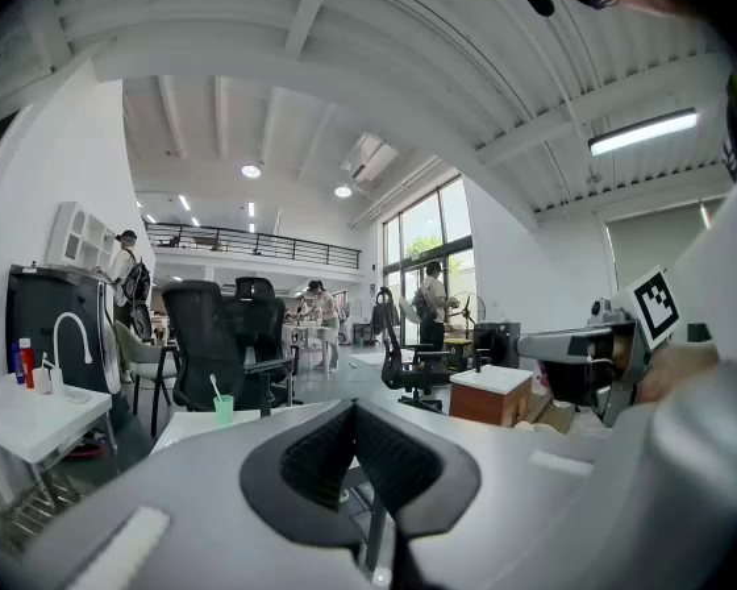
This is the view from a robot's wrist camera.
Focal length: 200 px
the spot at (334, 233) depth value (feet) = 22.6
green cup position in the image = (225, 410)
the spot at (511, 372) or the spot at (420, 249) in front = spot at (511, 372)
